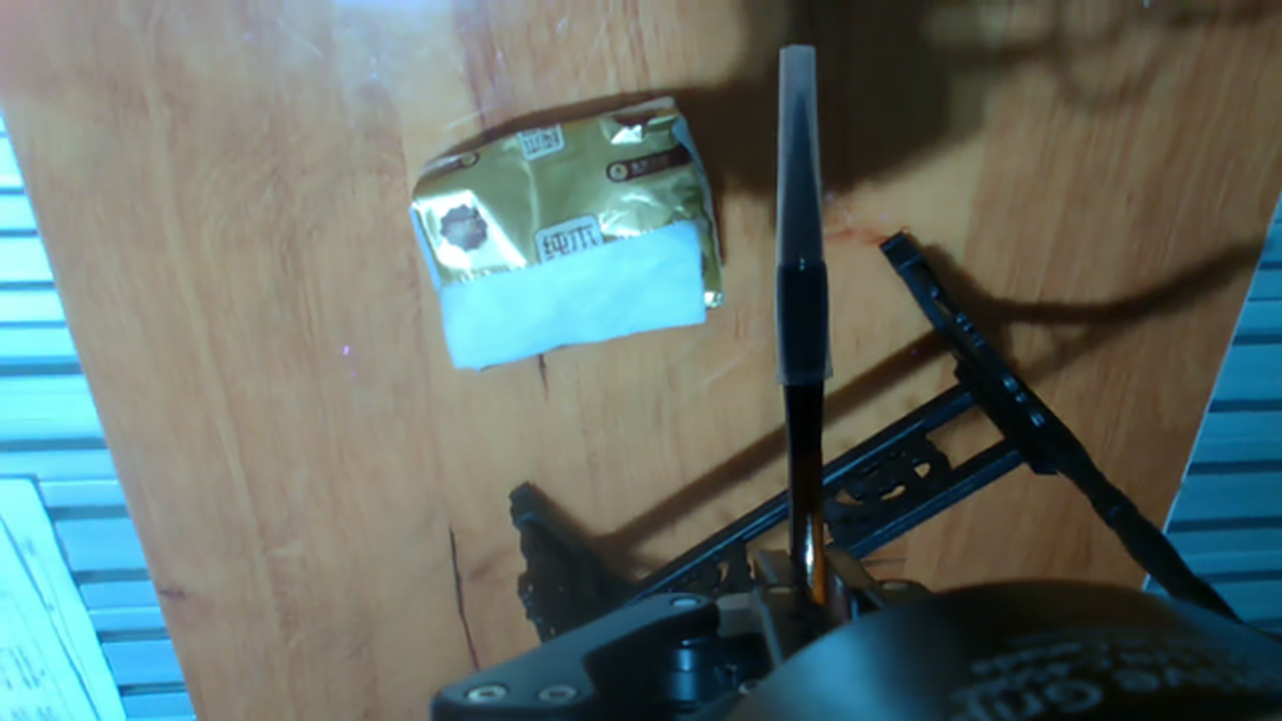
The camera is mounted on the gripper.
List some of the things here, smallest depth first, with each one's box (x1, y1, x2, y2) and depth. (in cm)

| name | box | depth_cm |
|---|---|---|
| gold tissue pack | [411, 98, 723, 308] | 37.4 |
| black metal bracket | [511, 234, 1200, 641] | 40.8 |

